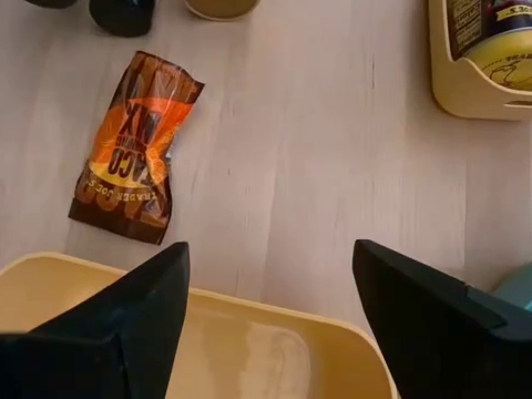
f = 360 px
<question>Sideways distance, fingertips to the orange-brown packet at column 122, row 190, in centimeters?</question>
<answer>8.7 centimeters to the left</answer>
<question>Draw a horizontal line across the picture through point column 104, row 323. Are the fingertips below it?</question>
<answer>no</answer>
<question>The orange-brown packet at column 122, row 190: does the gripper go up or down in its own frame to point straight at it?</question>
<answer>down</answer>
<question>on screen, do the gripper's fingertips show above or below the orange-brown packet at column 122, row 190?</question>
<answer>below</answer>
